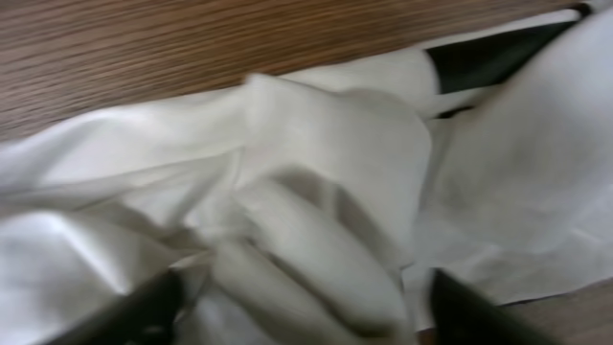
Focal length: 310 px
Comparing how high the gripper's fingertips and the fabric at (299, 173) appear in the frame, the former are lower.
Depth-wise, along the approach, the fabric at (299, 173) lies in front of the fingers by 0.035 m.
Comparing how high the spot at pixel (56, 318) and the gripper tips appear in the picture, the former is lower.
